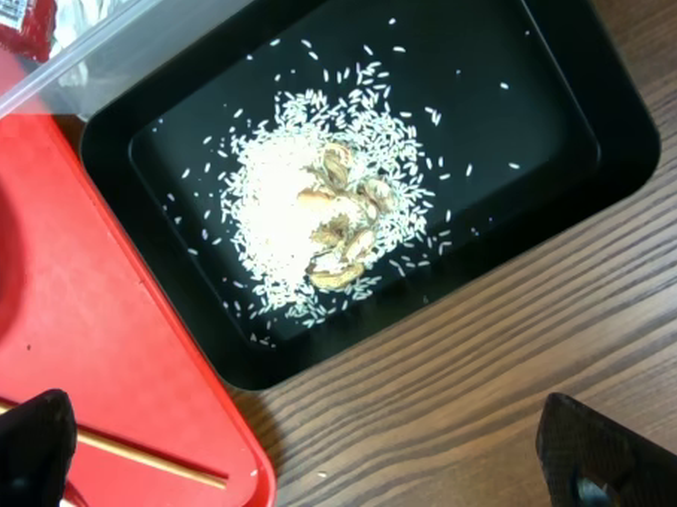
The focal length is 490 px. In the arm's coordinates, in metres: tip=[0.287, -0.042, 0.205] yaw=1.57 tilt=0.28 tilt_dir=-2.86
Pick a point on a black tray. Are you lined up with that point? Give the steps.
Black tray: pixel (494, 29)
Spot straight below the gripper: (334, 243)
Error right in the picture ≈ 0.087 m
Error up in the picture ≈ 0.124 m
Picture right, in the arm's axes = (cos(yaw), sin(yaw)) = (cos(1.57), sin(1.57)) = (0.001, 1.000)
Picture up, in the arm's axes = (-sin(yaw), cos(yaw)) = (-1.000, 0.001)
Move = error right × picture right + error up × picture up = 0.087 × (0.001, 1.000) + 0.124 × (-1.000, 0.001) = (-0.124, 0.087) m
New position = tip + move = (0.287, -0.042) + (-0.124, 0.087) = (0.163, 0.045) m
Distance to move = √((-0.124)² + 0.087²) = 0.151 m
Lined up (within 0.02 m)? 0.151 ≥ 0.02, so no
